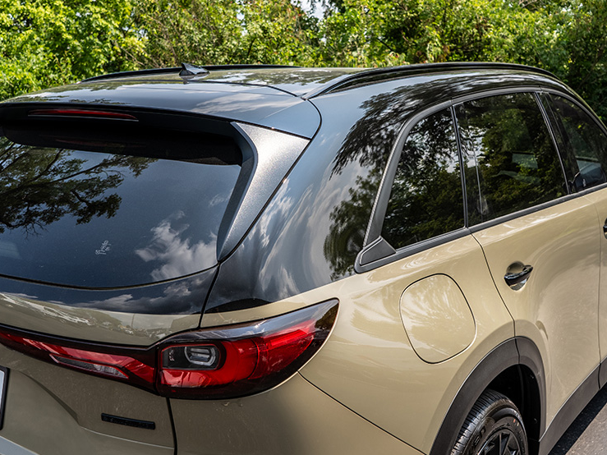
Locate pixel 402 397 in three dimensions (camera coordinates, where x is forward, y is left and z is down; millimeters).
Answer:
(1782, -255, 441)

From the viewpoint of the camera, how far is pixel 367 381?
169 cm

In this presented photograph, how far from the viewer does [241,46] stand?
12811 millimetres

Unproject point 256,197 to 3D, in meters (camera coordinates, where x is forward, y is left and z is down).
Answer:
(1.67, 0.11, -0.07)

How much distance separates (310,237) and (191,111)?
49 cm

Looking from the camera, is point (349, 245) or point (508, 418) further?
point (508, 418)

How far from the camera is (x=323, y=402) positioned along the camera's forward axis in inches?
63.6

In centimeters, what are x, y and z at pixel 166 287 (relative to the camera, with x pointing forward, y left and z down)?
(158, 32, 14)

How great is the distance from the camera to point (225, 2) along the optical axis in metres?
13.6

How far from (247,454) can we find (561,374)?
62.8 inches

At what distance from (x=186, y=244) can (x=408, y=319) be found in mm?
631

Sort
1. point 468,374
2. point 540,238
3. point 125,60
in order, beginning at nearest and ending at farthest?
point 468,374 → point 540,238 → point 125,60

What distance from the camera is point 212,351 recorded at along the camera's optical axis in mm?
1547

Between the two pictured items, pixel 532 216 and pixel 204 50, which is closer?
pixel 532 216

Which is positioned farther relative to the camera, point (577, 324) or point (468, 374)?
point (577, 324)

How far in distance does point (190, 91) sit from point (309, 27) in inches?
570

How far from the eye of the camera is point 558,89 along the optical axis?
328 centimetres

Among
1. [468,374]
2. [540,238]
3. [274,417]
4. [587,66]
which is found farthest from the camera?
[587,66]

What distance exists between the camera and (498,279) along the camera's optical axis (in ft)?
7.32

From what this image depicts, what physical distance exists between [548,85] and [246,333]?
227cm

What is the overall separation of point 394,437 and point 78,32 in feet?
46.3

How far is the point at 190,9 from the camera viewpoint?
13.2 metres

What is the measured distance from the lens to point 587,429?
11.7 ft
